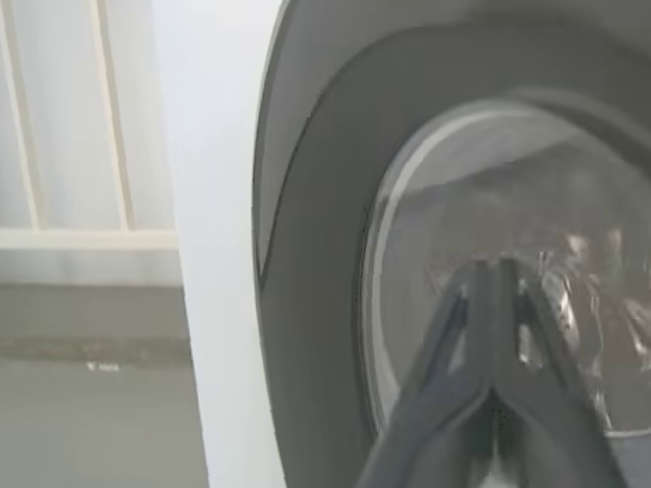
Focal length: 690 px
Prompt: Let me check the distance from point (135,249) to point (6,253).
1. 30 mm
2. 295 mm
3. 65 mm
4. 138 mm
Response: 2.

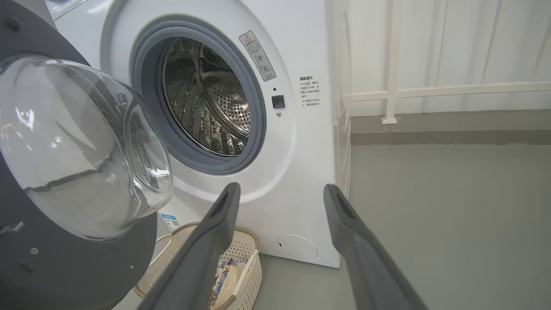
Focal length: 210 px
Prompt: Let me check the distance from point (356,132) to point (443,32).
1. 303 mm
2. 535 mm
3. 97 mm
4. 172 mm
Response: 2.

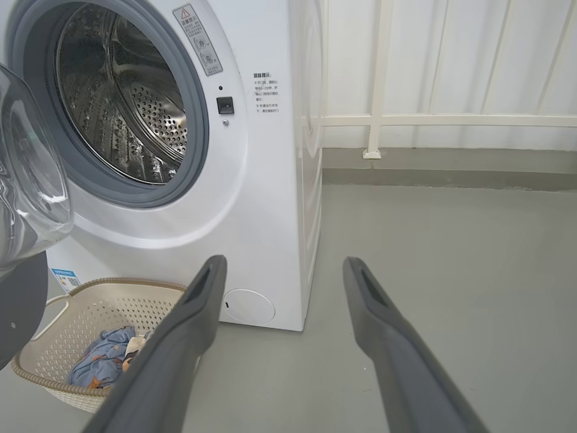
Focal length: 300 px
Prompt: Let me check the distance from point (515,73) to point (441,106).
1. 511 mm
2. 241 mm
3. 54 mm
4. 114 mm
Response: 2.

